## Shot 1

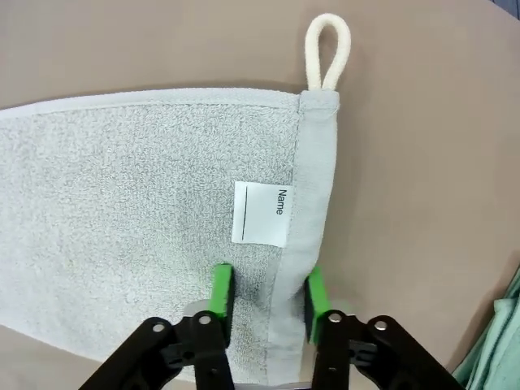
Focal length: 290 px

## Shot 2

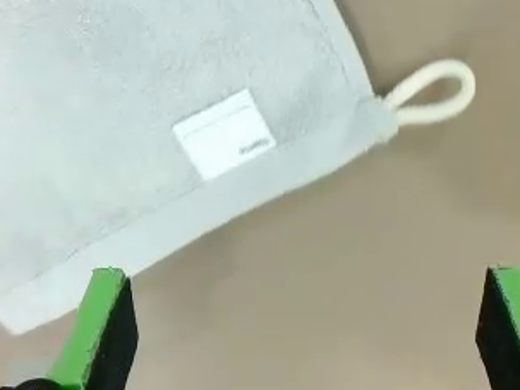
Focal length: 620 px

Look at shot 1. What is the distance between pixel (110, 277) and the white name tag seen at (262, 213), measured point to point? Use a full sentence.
Going straight from pixel (110, 277) to the white name tag seen at (262, 213) covers 10.3 centimeters.

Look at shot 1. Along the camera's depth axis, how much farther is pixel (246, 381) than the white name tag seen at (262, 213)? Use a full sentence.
Along the depth axis, pixel (246, 381) lies beyond the white name tag seen at (262, 213) by 2.9 centimeters.

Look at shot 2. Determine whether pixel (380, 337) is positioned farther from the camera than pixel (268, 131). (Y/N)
Y

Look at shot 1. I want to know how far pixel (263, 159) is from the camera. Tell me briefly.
Along the camera's viewing axis, pixel (263, 159) is 13.6 centimeters out.

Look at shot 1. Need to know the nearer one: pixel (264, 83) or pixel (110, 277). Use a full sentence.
From the camera's viewpoint, the closer of pixel (264, 83) and pixel (110, 277) is pixel (264, 83).

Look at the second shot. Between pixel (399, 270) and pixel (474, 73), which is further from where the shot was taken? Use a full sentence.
Depth comparison of pixel (474, 73) and pixel (399, 270): the farther is pixel (399, 270).

